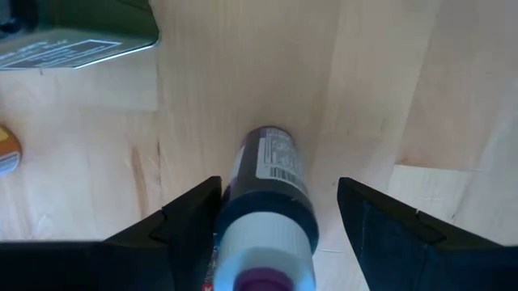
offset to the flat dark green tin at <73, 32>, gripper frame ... Left: 2.7 in, up: 2.3 in, back: 0.3 in.
